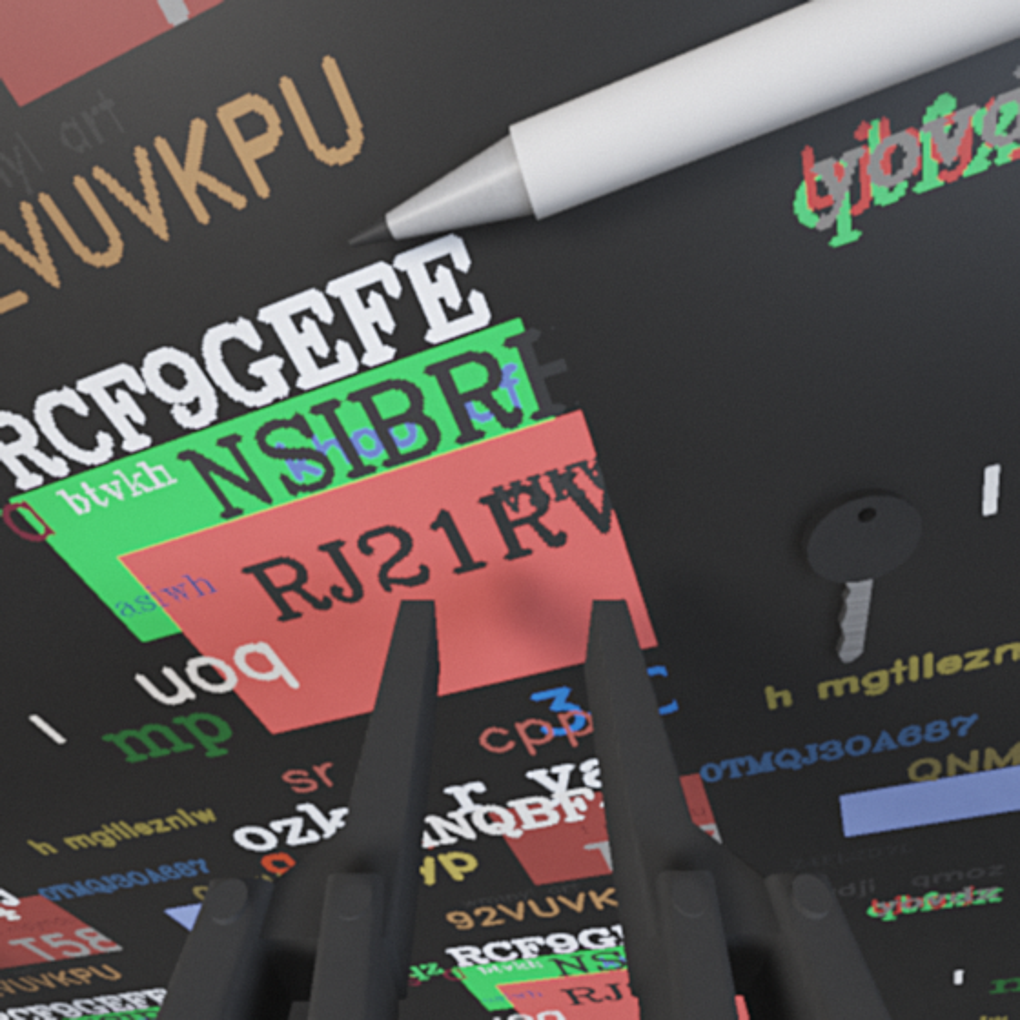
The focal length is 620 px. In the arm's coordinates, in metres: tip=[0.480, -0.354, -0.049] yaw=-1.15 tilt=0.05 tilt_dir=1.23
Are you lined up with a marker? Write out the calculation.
Marker: pixel (702, 106)
Spot straight below the gripper: (515, 557)
Offset right in the image ≈ 0.026 m
Offset up in the image ≈ 0.092 m
Image right, in the arm's axes = (cos(yaw), sin(yaw)) = (cos(-1.15), sin(-1.15)) = (0.408, -0.913)
Image up, in the arm's axes = (-sin(yaw), cos(yaw)) = (0.913, 0.408)
Move = offset right * image right + offset up * image up = 0.026 * (0.408, -0.913) + 0.092 * (0.913, 0.408) = (0.095, 0.014) m
Target = tip + move = (0.480, -0.354) + (0.095, 0.014) = (0.575, -0.340) m
Distance to move = sqrt(0.095^2 + 0.014^2) = 0.096 m
Lined up (within 0.02 m)? 0.096 >= 0.02, so no
